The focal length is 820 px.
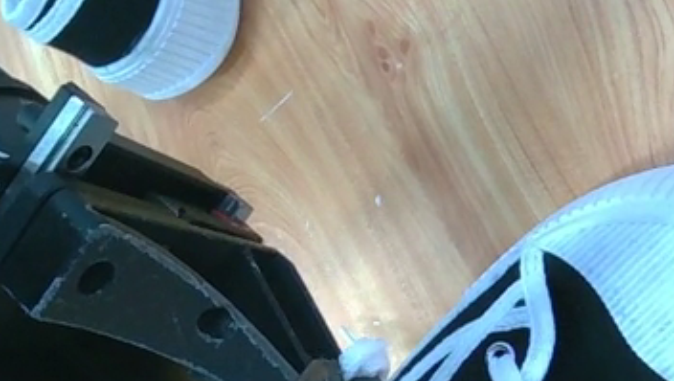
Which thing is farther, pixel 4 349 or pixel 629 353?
pixel 629 353

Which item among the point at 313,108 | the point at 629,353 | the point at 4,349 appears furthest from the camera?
the point at 313,108

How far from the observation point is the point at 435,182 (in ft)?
0.990

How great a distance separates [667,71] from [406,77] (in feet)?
0.327

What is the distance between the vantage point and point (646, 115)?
0.809 ft

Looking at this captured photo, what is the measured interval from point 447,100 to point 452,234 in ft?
0.158

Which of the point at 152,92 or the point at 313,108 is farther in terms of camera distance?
the point at 152,92

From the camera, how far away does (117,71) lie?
0.363 meters

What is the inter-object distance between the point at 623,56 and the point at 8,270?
0.187 m

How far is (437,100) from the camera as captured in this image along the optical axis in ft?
0.992

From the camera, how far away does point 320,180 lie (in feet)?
1.124

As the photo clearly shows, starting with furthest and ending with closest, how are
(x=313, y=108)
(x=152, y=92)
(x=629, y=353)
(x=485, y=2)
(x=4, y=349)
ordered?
(x=152, y=92) > (x=313, y=108) > (x=485, y=2) > (x=629, y=353) > (x=4, y=349)

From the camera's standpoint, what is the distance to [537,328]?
22.1cm

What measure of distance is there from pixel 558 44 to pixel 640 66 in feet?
0.098

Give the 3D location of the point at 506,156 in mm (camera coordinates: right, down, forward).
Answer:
(58, -11, 281)

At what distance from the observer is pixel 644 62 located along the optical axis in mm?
248

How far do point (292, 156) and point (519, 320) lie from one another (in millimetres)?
157

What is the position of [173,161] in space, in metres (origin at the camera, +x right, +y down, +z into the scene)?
(-0.040, -0.007, 0.208)

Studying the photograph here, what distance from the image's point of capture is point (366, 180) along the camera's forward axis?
0.325 m

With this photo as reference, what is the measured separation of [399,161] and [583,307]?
11.6 centimetres

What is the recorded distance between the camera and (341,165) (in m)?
0.335

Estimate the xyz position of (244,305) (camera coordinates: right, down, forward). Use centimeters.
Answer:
(-2.3, 2.9, 20.6)
